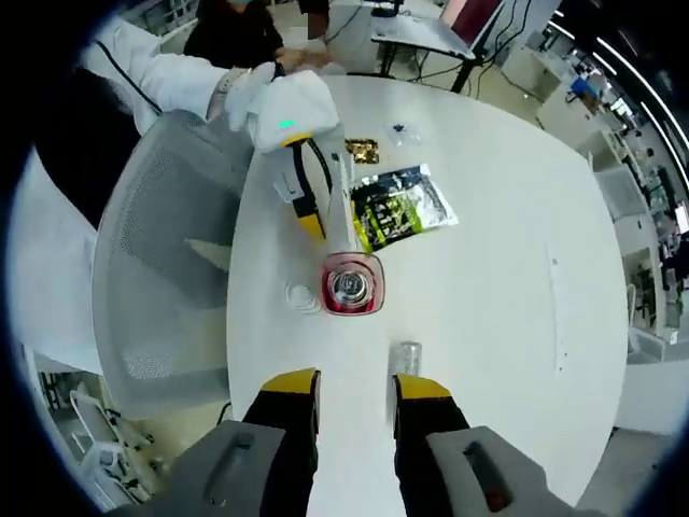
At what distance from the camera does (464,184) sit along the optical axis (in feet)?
1.18

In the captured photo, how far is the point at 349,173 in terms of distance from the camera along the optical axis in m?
0.23

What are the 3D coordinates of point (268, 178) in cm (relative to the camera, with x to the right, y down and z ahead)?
(-14.5, -14.7, 32.6)

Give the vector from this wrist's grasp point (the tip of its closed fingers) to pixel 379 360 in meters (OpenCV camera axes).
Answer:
(0.016, 0.063, 0.151)

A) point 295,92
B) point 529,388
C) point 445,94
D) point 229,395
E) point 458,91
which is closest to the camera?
point 295,92

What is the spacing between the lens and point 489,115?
1.445ft

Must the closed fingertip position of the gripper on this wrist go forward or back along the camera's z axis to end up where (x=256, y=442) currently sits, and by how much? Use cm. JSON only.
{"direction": "back", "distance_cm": 8.0}

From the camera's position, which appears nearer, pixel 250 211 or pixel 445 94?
pixel 250 211

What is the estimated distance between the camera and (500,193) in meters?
0.37

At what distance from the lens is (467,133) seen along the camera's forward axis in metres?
0.40

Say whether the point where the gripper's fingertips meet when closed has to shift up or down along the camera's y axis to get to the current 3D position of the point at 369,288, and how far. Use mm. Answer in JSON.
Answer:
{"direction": "up", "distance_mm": 44}

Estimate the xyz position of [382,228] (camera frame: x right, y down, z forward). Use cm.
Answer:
(3.4, -5.8, 32.0)

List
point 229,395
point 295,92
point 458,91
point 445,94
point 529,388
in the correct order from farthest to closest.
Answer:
point 458,91
point 445,94
point 529,388
point 229,395
point 295,92

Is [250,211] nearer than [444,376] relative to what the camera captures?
No

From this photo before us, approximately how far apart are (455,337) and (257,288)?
284 mm

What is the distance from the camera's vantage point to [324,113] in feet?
0.46

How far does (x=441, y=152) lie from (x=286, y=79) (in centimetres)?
34.2

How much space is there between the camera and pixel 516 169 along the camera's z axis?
396mm

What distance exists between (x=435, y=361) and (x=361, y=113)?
0.46 meters

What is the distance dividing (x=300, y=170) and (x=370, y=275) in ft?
0.48

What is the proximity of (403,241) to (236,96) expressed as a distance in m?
0.27

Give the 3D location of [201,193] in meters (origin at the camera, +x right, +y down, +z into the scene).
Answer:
(-0.259, -0.126, 0.296)

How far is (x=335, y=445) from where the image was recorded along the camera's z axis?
24.4cm

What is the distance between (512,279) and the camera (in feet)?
1.07

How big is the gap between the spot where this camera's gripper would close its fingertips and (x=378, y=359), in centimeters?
16.4

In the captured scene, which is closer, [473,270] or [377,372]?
[377,372]

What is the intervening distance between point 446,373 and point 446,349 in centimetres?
3.5
